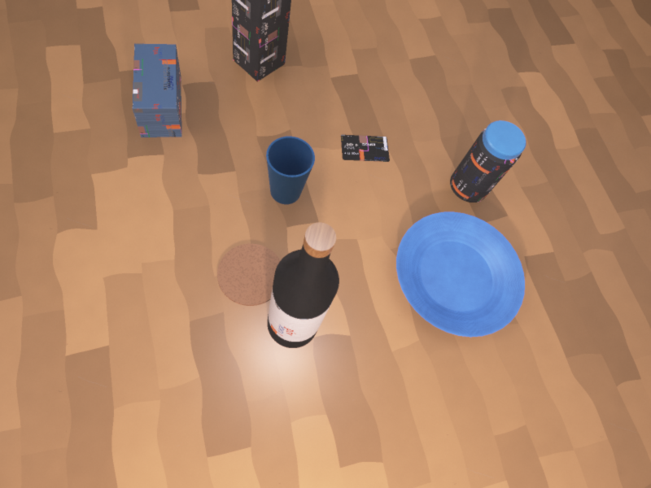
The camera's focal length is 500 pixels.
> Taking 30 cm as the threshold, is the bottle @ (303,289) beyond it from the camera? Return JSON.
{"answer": true}
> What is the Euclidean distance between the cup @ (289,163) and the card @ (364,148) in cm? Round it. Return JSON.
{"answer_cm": 16}
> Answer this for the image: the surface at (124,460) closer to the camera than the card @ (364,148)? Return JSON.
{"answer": true}
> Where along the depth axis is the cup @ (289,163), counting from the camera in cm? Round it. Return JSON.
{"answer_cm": 81}
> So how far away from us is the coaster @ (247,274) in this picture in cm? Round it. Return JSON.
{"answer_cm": 77}
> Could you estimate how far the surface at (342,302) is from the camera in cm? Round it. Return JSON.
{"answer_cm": 78}
